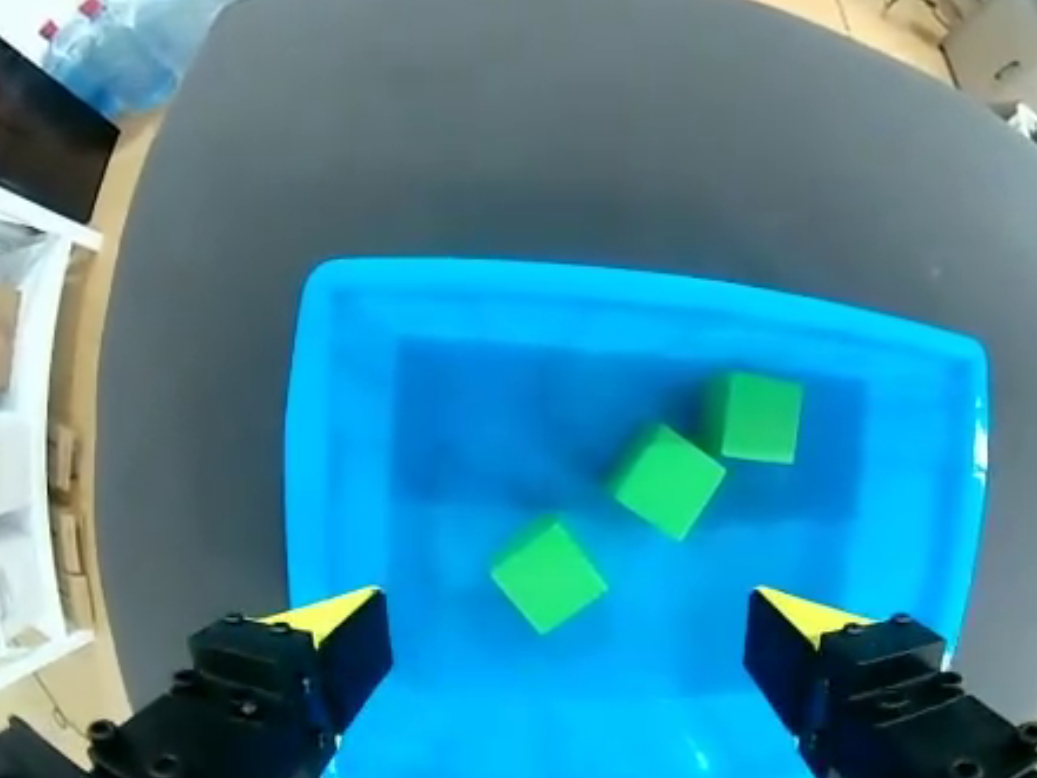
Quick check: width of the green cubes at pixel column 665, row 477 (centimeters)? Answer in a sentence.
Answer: The span of the green cubes at pixel column 665, row 477 from edge to edge is 3.0cm.
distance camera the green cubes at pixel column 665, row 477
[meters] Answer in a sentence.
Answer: The range from the camera to the green cubes at pixel column 665, row 477 is 0.164m.
